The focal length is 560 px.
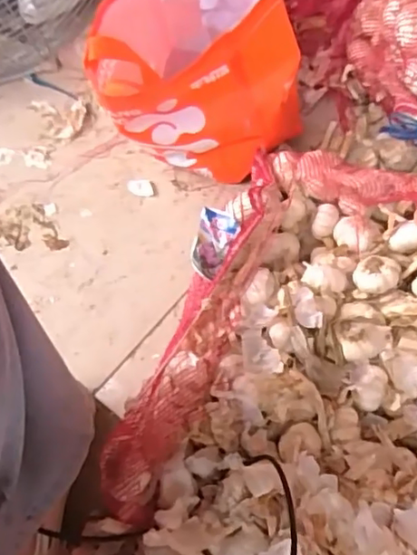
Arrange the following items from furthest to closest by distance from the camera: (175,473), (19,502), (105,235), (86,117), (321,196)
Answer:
(86,117)
(105,235)
(321,196)
(175,473)
(19,502)

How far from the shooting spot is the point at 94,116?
886 millimetres

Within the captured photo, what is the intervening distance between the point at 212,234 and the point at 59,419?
0.245m

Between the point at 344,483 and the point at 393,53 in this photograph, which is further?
the point at 393,53

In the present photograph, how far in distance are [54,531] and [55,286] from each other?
31.8cm

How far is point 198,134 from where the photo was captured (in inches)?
27.53

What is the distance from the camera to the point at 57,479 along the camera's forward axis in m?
0.505

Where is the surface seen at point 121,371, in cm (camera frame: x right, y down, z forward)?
(-10.1, 11.3, 68.9)

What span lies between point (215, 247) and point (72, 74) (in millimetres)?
492

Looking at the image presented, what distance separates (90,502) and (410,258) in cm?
43.3

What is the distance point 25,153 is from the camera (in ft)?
2.846

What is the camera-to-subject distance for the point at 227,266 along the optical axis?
0.606 meters

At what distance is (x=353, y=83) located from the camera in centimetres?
79.1

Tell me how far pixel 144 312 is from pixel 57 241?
0.171 metres

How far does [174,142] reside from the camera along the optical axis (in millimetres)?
708

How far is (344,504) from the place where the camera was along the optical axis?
0.484m

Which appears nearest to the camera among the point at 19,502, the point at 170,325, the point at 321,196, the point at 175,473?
the point at 19,502

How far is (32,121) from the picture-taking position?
0.906m

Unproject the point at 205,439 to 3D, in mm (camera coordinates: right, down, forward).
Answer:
(-1, 161, 561)

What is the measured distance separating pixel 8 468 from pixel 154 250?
395 millimetres

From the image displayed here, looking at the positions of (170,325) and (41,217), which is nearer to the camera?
(170,325)

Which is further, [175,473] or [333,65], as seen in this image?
[333,65]

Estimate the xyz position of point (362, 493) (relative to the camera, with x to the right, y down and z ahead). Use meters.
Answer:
(0.136, 0.191, 0.484)
